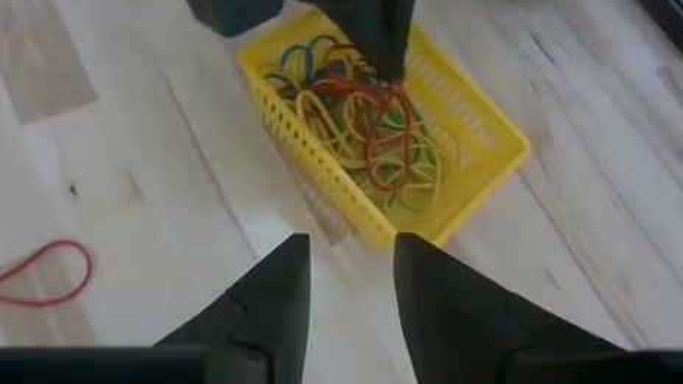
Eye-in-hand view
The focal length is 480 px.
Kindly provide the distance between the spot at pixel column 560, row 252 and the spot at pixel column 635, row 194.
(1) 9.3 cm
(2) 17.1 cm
1
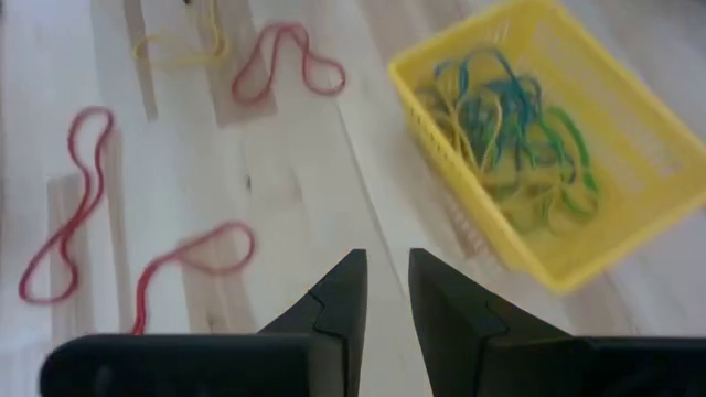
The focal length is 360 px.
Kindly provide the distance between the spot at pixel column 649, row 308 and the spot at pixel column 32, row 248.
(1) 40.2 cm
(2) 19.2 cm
1
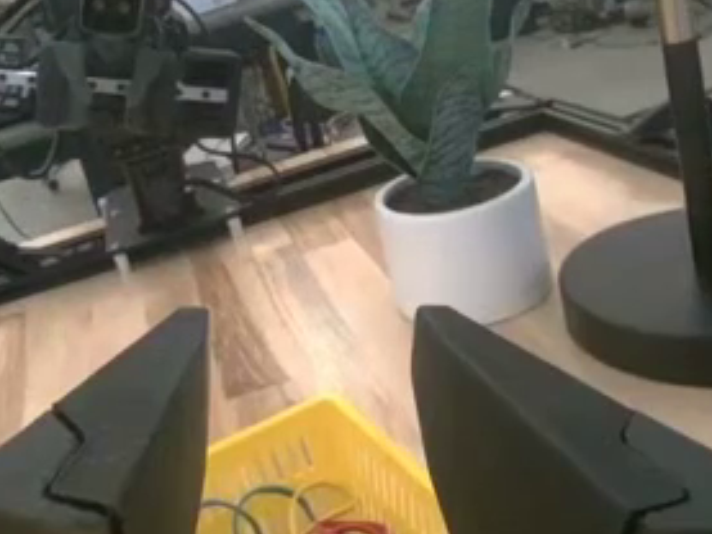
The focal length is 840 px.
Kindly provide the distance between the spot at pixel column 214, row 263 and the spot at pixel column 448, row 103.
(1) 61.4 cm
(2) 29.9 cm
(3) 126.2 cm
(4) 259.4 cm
2
